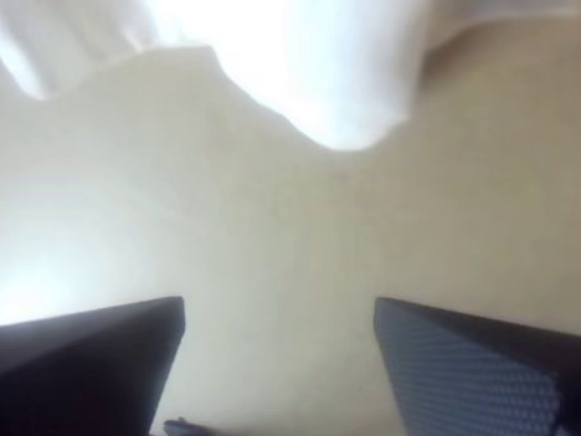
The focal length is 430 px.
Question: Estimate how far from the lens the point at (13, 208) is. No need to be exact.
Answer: ~21 centimetres.

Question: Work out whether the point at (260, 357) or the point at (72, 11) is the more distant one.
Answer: The point at (260, 357).

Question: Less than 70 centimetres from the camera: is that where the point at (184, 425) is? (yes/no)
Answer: Yes.

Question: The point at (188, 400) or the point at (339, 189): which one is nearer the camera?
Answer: The point at (339, 189).

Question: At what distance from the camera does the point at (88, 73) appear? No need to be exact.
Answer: ~15 centimetres.

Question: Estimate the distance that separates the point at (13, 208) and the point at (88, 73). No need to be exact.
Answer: ~12 centimetres.

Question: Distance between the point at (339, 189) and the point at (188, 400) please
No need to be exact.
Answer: ~20 centimetres.

